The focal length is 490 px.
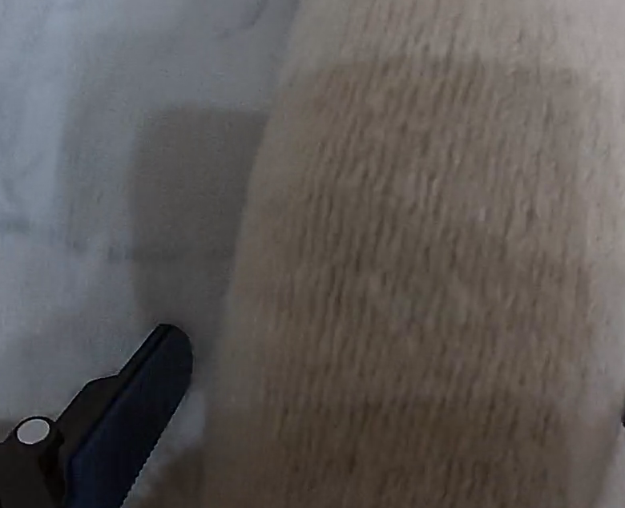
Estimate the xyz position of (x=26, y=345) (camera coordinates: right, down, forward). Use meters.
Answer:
(-0.062, 0.022, 0.092)

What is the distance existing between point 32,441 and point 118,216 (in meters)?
0.05

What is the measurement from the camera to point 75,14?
0.287 feet

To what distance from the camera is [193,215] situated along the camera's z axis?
0.353 ft

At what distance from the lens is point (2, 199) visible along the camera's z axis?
0.09 metres

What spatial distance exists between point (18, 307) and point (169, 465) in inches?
2.02

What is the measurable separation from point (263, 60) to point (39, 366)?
0.09m

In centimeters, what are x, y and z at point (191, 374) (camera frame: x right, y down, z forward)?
(-2.9, 2.9, 11.2)

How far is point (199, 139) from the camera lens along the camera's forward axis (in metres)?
0.11

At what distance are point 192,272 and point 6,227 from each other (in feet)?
0.14

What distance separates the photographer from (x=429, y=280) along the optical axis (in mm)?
72

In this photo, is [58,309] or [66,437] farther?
[58,309]

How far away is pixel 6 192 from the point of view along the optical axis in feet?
0.28

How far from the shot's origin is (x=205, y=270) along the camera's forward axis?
0.363 ft

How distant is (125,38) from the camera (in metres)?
0.09

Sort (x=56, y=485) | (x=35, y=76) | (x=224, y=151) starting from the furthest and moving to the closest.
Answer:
(x=224, y=151), (x=35, y=76), (x=56, y=485)

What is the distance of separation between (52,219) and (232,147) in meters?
0.04

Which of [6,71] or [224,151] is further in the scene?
[224,151]

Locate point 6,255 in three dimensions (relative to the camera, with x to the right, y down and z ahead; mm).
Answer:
(-64, 3, 89)

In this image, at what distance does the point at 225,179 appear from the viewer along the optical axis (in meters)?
0.11

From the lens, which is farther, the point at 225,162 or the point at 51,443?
the point at 225,162

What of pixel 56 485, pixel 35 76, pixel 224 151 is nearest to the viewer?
pixel 56 485

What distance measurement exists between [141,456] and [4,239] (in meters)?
0.05
